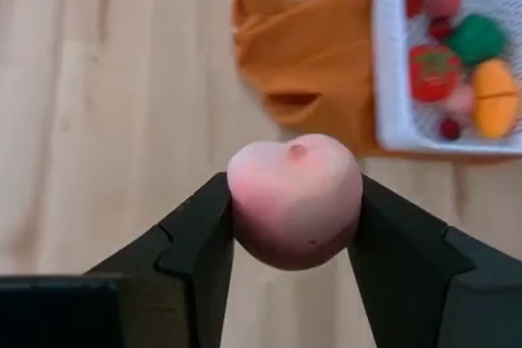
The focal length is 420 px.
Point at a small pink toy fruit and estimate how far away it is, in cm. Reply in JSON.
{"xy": [294, 180], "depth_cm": 8.9}
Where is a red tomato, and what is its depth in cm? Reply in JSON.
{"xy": [432, 59], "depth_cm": 38.2}
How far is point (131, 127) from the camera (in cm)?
41.1
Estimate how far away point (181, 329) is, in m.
0.056
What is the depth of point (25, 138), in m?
0.403
